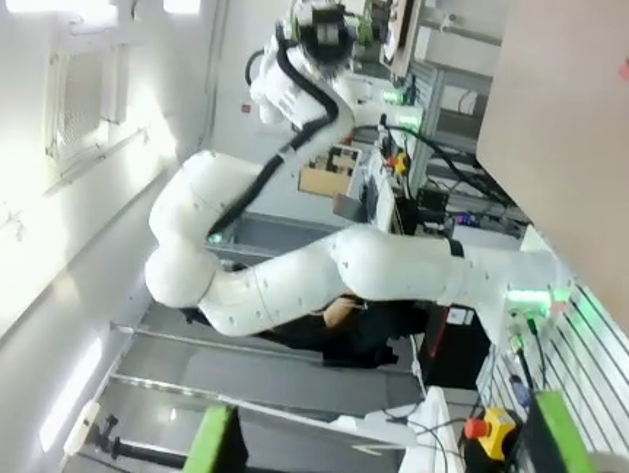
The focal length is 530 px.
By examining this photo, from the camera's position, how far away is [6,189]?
222.6 cm

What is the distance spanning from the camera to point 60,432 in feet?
9.466

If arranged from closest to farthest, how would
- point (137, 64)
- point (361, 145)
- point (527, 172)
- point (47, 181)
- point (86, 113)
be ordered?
1. point (527, 172)
2. point (47, 181)
3. point (86, 113)
4. point (361, 145)
5. point (137, 64)

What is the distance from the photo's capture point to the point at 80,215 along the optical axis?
306.7cm

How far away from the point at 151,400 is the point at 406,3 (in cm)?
305.5

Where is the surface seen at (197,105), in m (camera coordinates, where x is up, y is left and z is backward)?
(1.391, 1.253, -5.393)

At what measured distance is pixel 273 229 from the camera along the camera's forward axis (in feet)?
19.333

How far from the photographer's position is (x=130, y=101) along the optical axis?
3.604 meters

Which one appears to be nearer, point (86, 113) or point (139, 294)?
point (86, 113)

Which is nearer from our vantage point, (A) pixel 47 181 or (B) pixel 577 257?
(B) pixel 577 257

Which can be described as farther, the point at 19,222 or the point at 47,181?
the point at 47,181

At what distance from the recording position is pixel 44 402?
8.914 feet

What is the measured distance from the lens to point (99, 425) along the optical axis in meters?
0.584

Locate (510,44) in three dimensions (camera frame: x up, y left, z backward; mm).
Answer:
(370, -365, -903)

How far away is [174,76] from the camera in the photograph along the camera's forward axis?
444.7cm

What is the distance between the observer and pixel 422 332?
274.9cm

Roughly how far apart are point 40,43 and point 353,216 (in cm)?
204.1

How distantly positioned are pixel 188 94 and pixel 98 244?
219.4cm

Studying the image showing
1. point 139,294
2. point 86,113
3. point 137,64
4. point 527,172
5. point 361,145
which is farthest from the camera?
point 139,294

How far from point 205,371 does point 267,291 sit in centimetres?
328.2

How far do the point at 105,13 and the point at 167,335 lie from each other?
2513mm

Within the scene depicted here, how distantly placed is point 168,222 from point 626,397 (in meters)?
0.797

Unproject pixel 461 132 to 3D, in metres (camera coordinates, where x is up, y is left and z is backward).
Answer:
(0.526, -0.728, -2.507)
